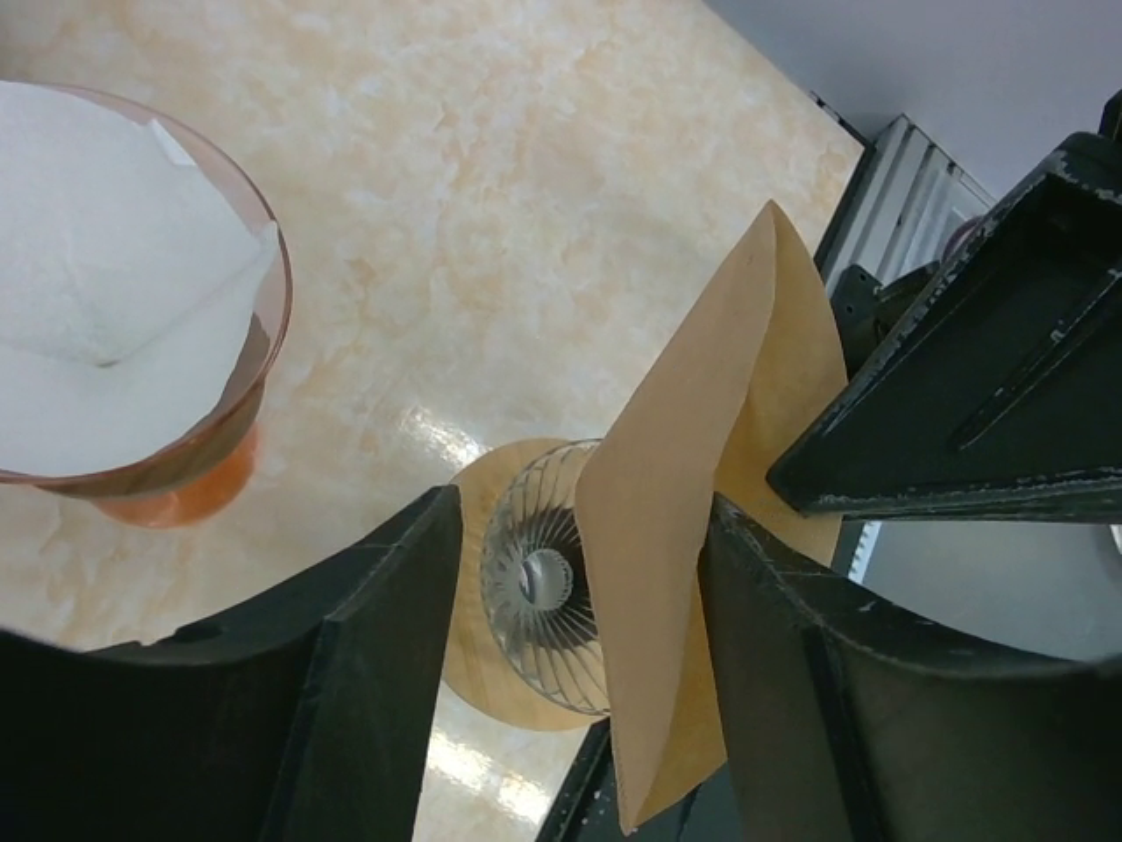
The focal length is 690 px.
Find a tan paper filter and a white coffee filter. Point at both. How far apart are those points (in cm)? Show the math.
Tan paper filter: at (675, 527), depth ≈ 14.6 cm
White coffee filter: at (88, 281), depth ≈ 22.7 cm
Difference across the image ≈ 19.7 cm
Depth difference = 22.7 − 14.6 = 8.1 cm
Straight-line distance = √(difference across the image² + depth difference²) = √(19.7² + 8.1²) = 21.3 cm
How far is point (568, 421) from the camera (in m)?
0.468
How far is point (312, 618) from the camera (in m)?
0.080
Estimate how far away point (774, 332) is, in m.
0.150
